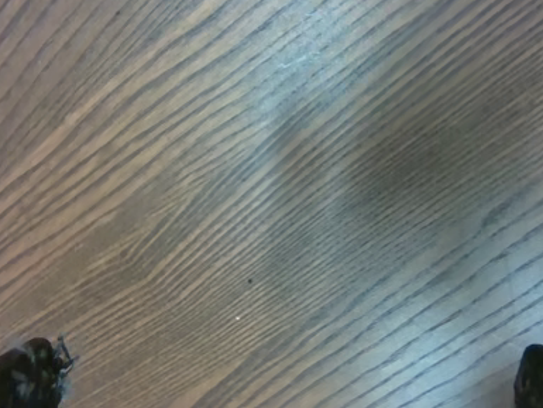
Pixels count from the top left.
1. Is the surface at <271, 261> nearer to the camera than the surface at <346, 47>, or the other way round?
the surface at <346, 47>
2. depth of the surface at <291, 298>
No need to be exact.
0.25 m
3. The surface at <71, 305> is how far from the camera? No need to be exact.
0.28 m
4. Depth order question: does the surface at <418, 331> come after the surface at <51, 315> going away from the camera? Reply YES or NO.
NO
